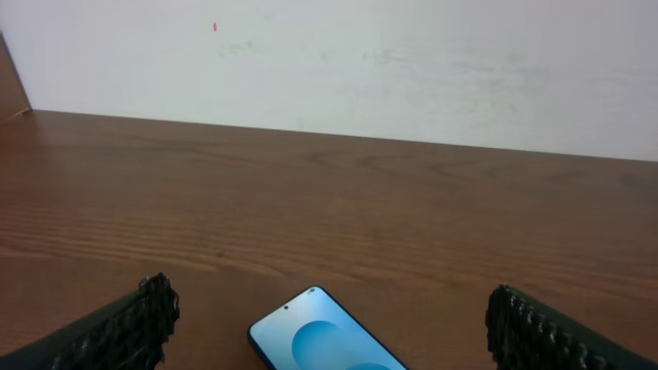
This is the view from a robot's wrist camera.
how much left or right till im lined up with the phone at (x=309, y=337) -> left 1.6 centimeters
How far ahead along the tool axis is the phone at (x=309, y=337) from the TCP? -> about 10.7 centimeters
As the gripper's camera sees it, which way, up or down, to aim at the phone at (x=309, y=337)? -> down
